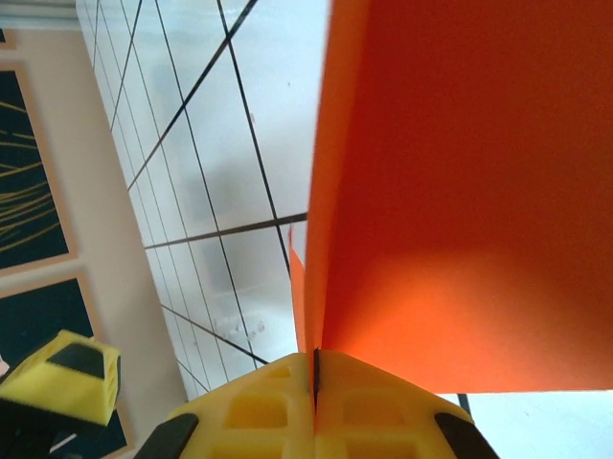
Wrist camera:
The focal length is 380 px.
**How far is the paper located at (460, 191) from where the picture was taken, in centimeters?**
It's 10.4 cm away.

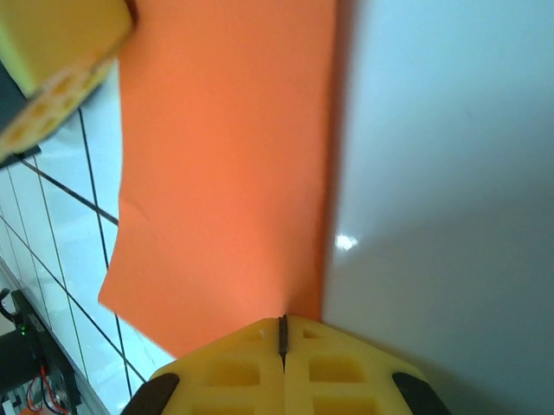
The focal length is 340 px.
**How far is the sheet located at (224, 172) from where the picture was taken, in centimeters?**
It's 9.6 cm away.

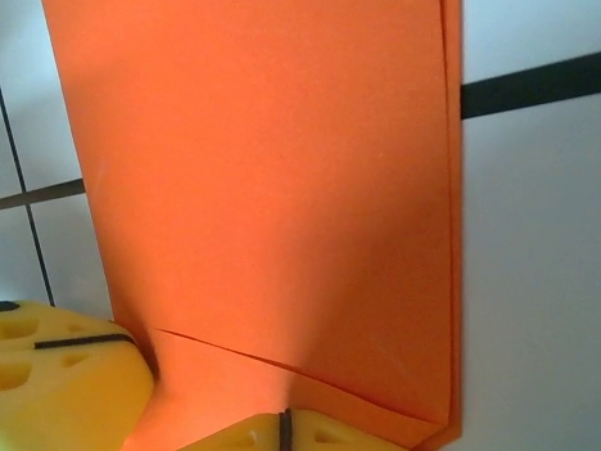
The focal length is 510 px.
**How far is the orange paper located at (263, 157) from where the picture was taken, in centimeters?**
It's 8.4 cm away.

